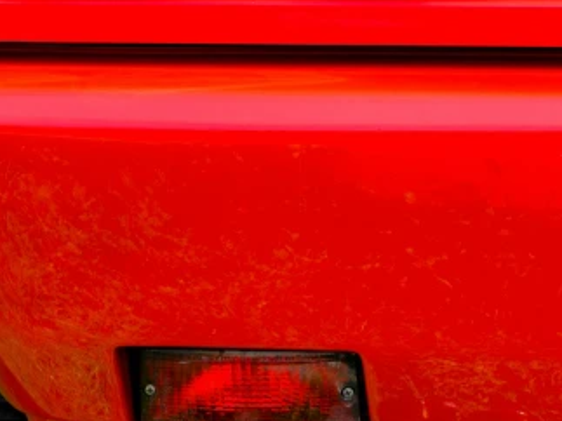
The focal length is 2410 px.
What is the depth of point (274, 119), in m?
2.011
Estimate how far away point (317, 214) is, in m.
2.024
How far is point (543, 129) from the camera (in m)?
1.983
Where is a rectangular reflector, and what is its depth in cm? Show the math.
Location: (249, 394)
Endpoints: (140, 392), (361, 395)
Size in pixels = √((361 - 140)² + (395 - 392)²) = 221 px
Actual size ≈ 19.9 cm
Depth = focal length × actual size / size in pixels = 2410 × 19.9 / 221 = 217.0 cm
